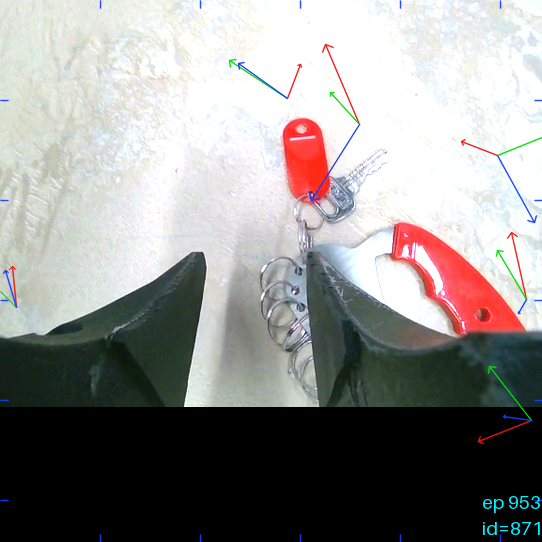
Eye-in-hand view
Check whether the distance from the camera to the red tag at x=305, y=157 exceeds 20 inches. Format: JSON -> {"answer": false}
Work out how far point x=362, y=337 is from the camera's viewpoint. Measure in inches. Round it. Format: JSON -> {"answer_in": 3}
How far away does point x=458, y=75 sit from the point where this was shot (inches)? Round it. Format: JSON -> {"answer_in": 9}
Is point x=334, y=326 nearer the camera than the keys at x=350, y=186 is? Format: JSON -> {"answer": true}
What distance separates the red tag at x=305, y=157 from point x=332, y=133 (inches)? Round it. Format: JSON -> {"answer_in": 1}
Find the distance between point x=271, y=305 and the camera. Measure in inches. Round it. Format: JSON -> {"answer_in": 7}
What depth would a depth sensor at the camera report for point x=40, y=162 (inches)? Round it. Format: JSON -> {"answer_in": 8}
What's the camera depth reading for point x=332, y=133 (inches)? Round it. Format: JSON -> {"answer_in": 8}
